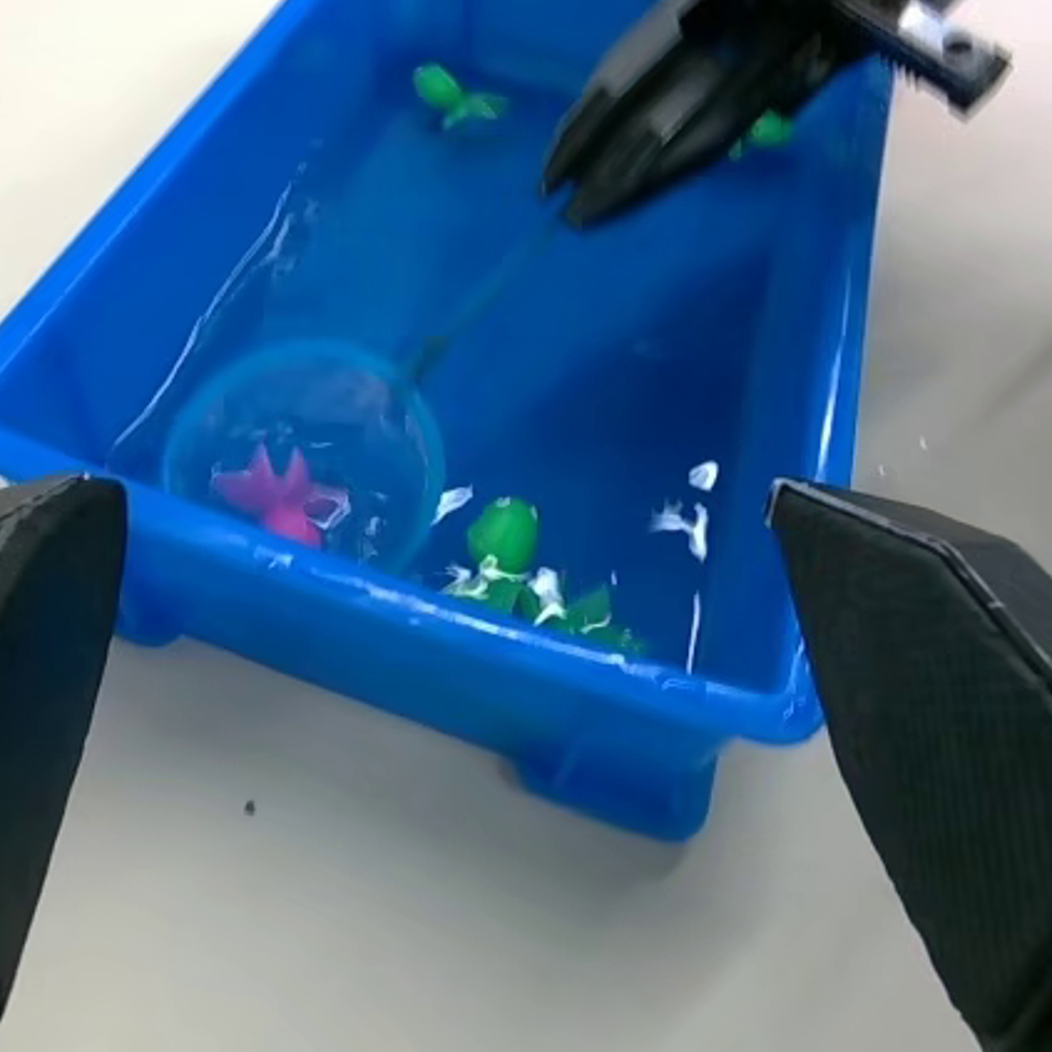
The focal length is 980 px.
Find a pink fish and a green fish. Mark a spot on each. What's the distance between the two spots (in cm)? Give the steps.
Pink fish: at (292, 506), depth ≈ 26.9 cm
Green fish: at (436, 83), depth ≈ 37.6 cm
Offset in the image plane ≈ 16.3 cm
Depth offset = 37.6 − 26.9 = 10.7 cm
Total distance = √(offset in the image plane² + depth offset²) = √(16.3² + 10.7²) = 19.5 cm
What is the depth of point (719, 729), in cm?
17.8
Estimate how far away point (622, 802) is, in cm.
23.2
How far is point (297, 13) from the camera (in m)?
0.32
